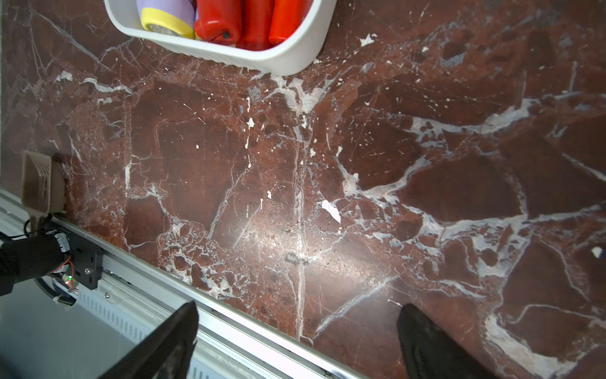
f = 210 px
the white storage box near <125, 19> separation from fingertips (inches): 12.7
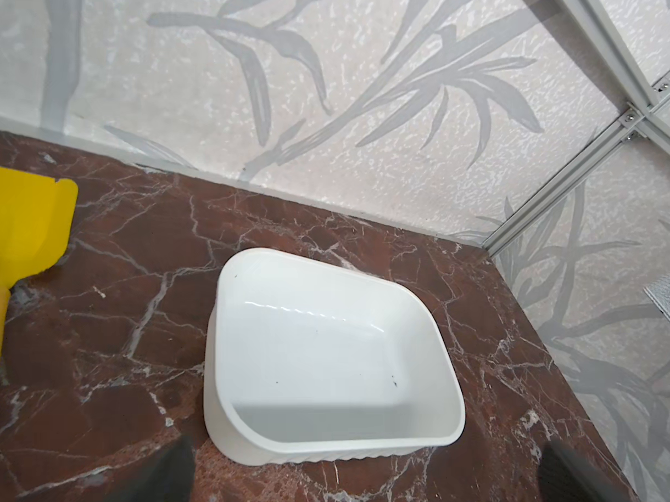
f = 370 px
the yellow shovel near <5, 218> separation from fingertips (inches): 12.7
